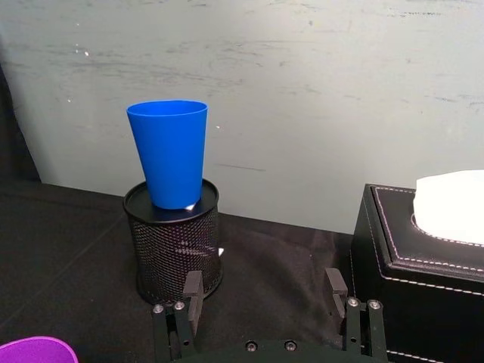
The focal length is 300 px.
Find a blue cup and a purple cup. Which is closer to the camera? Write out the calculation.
Blue cup: at (169, 128), depth ≈ 21.0 cm
Purple cup: at (35, 349), depth ≈ 16.9 cm
Compare the depths: 16.9 < 21.0
Answer: purple cup
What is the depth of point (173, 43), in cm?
60.1
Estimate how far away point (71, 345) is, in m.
0.239
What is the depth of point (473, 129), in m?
0.508
